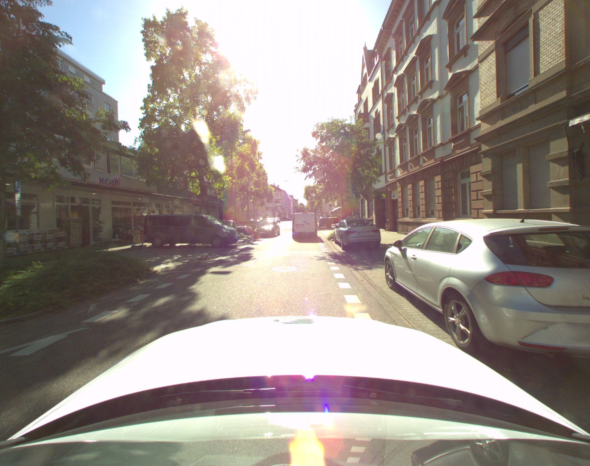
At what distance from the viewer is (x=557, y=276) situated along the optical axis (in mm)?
2477

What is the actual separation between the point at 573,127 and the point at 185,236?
15973 mm

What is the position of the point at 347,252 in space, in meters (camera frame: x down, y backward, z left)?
(0.82, -11.16, -2.22)

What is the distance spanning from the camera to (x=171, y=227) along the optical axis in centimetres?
1457

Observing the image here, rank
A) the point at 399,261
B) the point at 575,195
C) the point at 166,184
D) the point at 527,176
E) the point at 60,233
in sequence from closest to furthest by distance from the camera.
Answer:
the point at 399,261 < the point at 575,195 < the point at 527,176 < the point at 60,233 < the point at 166,184

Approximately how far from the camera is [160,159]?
50.6ft

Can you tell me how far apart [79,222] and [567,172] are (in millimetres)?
21550

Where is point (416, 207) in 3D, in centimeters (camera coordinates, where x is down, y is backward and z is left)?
(-168, -1711, -795)

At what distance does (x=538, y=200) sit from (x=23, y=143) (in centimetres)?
1433

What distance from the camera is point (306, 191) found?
132 feet

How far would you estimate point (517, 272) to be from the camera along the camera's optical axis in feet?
8.16

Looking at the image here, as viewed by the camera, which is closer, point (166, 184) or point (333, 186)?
point (333, 186)

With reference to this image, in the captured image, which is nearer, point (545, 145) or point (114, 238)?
point (545, 145)

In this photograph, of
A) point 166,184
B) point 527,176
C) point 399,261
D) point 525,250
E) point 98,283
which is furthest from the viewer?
point 166,184

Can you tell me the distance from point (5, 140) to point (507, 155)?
1477 cm

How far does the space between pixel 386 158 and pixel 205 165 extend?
15.1 meters

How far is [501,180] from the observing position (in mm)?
9704

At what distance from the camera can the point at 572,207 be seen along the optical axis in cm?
703

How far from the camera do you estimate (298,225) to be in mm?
18317

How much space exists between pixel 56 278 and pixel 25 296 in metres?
0.73

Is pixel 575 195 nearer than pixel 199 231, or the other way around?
pixel 575 195

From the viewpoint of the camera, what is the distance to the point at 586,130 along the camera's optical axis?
6631 mm

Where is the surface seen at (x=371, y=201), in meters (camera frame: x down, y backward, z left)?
(-3.66, -30.11, -8.81)
